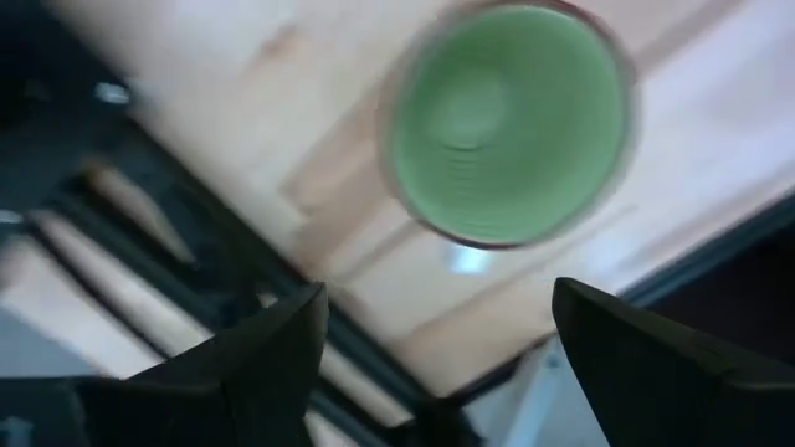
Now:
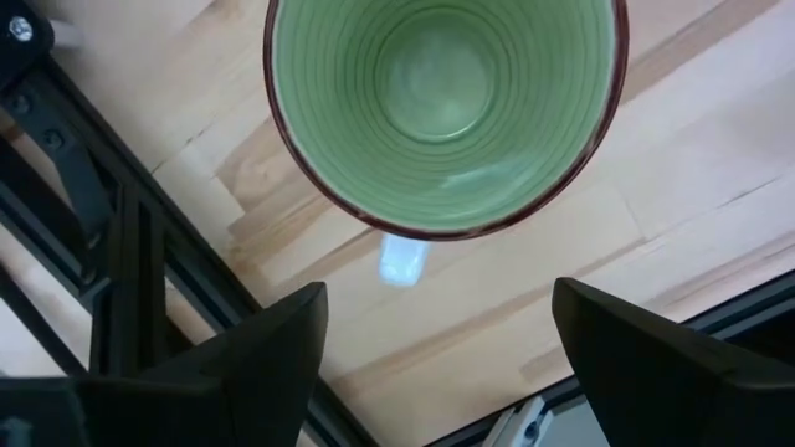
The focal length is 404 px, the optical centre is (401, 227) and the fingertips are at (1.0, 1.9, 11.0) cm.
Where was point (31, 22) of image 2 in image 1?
[125, 89]
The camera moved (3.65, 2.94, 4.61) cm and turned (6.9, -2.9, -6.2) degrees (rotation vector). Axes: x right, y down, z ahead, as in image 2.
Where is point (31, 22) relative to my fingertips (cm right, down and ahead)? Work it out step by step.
Same point in image 1: (125, 89)
Lens distortion: small
Corrected for the turn = (125, 89) rotated by (-6.9, 2.9, 6.2) degrees = (176, 119)
Shift in x = 176 - 31 = 145 px
Pixels from centre = 176 - 401 = -225 px
Depth = (focal length * move right - pixels from centre * move ahead) / shift = (404 * 3.65 - (-225) * 4.61) / 145 = (1474.6 - (-1037.25)) / 145 = 2511.85 / 145 = 17.3 cm
Right of the camera: about -16.0 cm
Down from the camera: about -8.9 cm
From the fingertips = (right, down, depth) - fingertips = (-16.0, -8.9, 17.3) - (1.0, 1.9, 11.0) = (-17.0, -10.8, 6.3) cm
Would the fingertips close on that exact spot? no
